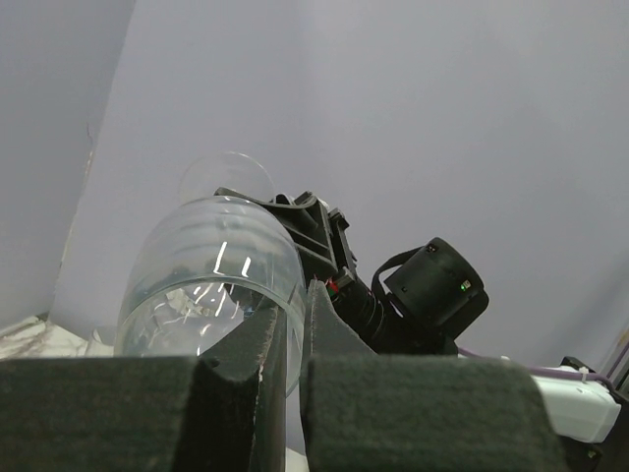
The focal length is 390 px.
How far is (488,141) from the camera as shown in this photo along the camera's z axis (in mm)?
628

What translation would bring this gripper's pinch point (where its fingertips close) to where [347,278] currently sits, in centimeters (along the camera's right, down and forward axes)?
(2.5, 0.5, 9.1)

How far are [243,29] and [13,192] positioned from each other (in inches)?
18.59

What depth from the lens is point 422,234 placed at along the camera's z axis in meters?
0.672

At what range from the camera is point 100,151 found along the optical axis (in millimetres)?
753

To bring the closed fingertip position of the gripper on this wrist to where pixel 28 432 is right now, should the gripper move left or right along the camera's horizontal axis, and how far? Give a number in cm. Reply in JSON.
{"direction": "left", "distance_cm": 1.6}

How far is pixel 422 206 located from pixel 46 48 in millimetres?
641

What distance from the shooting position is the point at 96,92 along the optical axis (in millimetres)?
703

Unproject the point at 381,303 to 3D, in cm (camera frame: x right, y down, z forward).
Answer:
(5.0, 4.9, 30.3)

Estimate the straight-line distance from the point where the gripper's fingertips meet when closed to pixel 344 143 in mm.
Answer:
554

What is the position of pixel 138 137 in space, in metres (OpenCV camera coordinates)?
(-0.345, -0.199, 0.734)

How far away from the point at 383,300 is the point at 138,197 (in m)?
0.622

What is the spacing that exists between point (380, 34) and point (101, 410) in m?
0.703

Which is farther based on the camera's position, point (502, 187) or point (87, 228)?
point (87, 228)

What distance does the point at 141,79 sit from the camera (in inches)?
28.03

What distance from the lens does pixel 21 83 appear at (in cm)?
56.4

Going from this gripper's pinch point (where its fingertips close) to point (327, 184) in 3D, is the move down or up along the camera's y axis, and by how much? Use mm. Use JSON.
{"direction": "up", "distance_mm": 119}

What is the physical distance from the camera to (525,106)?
2.000ft

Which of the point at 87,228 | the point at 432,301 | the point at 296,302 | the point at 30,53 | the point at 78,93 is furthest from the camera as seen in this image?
the point at 87,228

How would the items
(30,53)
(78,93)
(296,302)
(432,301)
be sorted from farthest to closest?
(78,93)
(30,53)
(432,301)
(296,302)

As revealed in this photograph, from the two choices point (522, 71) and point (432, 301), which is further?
point (522, 71)

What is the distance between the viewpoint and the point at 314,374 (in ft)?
0.108

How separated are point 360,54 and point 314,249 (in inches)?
20.01

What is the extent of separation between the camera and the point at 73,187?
74.9cm

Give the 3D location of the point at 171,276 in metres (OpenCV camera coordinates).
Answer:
(-0.050, 0.012, 0.130)

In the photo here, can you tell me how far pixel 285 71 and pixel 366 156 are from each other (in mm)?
203

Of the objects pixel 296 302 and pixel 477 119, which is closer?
pixel 296 302
